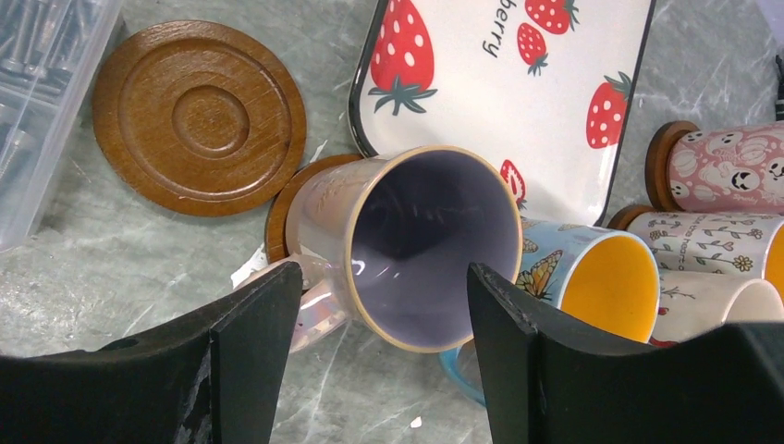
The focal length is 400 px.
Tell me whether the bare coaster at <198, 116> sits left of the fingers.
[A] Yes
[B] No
A

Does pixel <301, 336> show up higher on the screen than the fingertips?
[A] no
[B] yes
A

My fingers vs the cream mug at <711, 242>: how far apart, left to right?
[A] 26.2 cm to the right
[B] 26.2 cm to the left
A

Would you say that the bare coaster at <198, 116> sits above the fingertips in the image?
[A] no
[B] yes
B

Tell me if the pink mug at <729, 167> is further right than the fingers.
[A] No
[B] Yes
B

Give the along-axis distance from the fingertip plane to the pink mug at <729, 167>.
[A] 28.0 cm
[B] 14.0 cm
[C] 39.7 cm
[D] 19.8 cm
D

